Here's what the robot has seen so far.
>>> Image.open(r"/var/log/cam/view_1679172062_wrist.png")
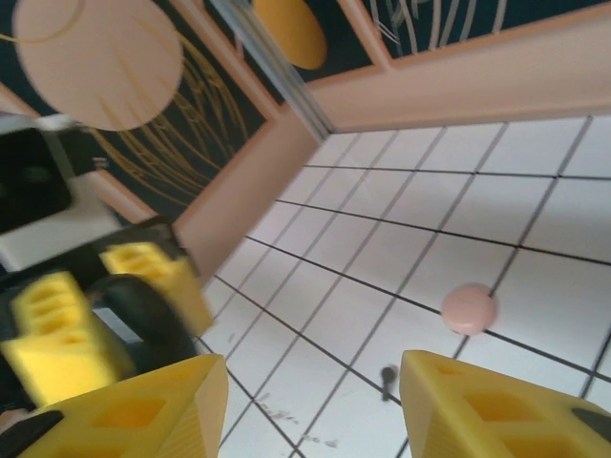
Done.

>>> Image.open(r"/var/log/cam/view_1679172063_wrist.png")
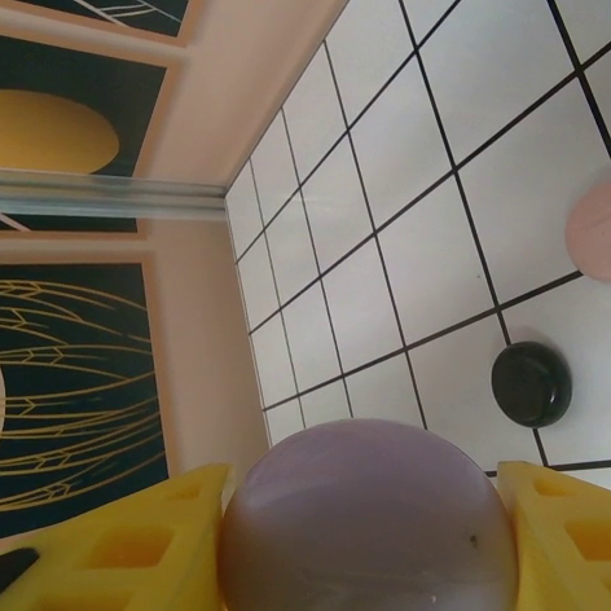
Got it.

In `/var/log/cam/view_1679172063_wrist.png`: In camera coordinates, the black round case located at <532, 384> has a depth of 28.4 cm.
